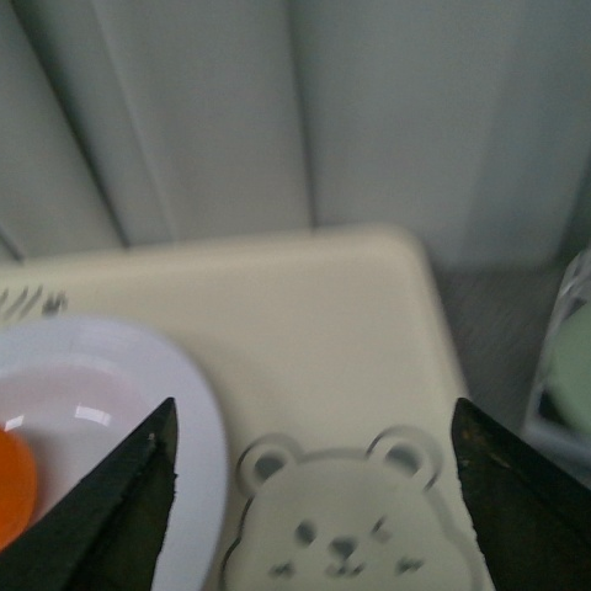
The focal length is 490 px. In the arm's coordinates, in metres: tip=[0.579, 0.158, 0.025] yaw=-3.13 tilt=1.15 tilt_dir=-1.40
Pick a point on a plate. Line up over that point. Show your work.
Plate: pixel (72, 382)
Spot straight below the gripper: (400, 539)
Gap right in the image ≈ -0.177 m
Gap up in the image ≈ 0.087 m
Image right, in the arm's axes = (cos(yaw), sin(yaw)) = (cos(-3.13), sin(-3.13)) = (-1.000, -0.012)
Image up, in the arm's axes = (-sin(yaw), cos(yaw)) = (0.012, -1.000)
Move = gap right * image right + gap up * image up = -0.177 * (-1.000, -0.012) + 0.087 * (0.012, -1.000) = (0.178, -0.085) m
New position = tip + move = (0.579, 0.158) + (0.178, -0.085) = (0.757, 0.073) m
Distance to move = sqrt(0.178^2 + (-0.085)^2) = 0.197 m
Lined up already (within 0.02 m)? 0.197 >= 0.02, so no
